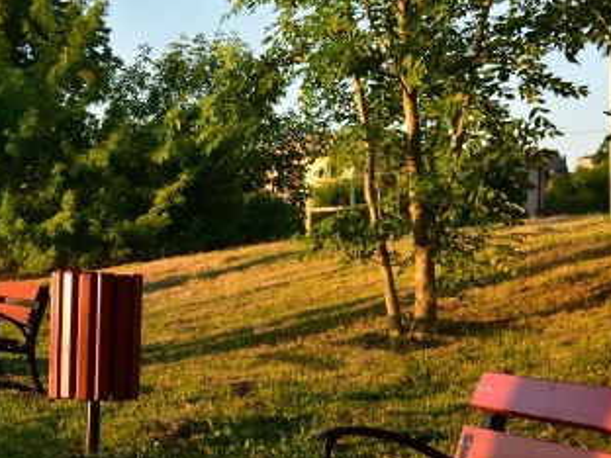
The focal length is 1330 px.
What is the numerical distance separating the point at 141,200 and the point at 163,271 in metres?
5.63

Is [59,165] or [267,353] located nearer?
[267,353]

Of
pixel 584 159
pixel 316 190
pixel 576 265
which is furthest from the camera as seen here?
pixel 584 159

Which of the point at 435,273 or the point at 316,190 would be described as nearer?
the point at 435,273

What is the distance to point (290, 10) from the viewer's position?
12.4 m

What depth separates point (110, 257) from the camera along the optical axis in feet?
101

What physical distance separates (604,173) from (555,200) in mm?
2549

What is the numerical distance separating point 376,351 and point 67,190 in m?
18.6

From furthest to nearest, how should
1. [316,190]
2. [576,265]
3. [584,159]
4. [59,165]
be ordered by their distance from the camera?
[584,159] > [316,190] > [59,165] > [576,265]

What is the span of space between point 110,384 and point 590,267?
7.80 meters

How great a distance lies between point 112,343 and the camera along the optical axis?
9.02 meters

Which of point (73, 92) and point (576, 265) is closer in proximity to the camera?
point (576, 265)

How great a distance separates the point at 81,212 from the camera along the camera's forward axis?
30.1 meters

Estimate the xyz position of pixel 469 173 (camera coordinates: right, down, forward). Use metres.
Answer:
(1.51, -0.51, 12.44)

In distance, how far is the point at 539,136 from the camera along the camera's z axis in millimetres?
12336

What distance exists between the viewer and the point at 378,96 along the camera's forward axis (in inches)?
502

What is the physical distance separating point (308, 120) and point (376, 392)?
11.0 ft

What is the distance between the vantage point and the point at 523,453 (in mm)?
4971

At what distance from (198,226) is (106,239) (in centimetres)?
300

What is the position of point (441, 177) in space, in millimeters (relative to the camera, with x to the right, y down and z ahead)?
(1257, -474, 12446)

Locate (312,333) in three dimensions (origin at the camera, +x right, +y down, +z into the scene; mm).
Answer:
(74, 1164, 14731)

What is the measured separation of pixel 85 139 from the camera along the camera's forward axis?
31.9m

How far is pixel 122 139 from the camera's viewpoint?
31017 mm
